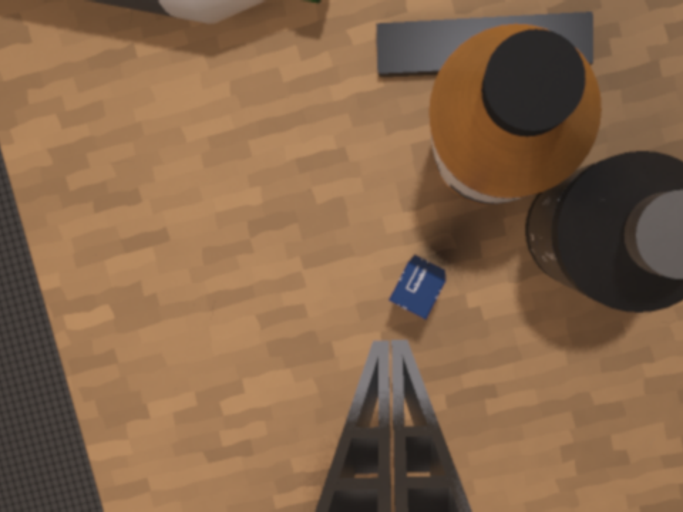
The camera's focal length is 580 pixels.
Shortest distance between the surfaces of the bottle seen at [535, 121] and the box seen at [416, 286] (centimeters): 4
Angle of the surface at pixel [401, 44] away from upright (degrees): 90
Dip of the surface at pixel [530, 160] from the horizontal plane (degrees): 58
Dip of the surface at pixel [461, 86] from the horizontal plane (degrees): 58
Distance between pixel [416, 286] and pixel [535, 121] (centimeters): 12
